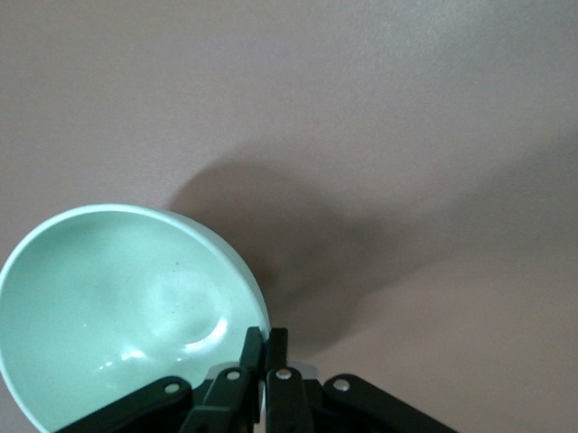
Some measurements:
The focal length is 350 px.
Where along the depth axis is the surface at (493, 327), counting from the camera? Around 20.0 centimeters.
Guess how far the green bowl located at (117, 307) is from the lens. Don't guess: give null if it isn't shown. Around 18.4 centimeters.
what is distance of the surface at (543, 282) to the camera Around 19.0 centimeters.
